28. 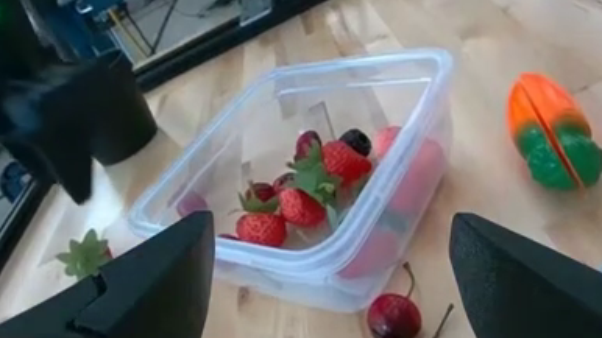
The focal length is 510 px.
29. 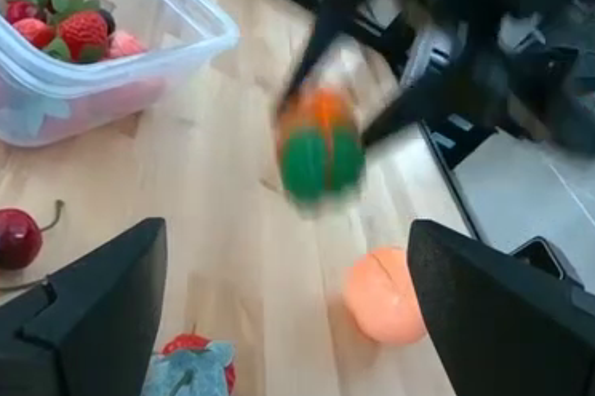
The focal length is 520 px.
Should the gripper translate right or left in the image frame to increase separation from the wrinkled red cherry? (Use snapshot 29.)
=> Right
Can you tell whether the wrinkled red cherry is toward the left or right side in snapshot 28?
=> Right
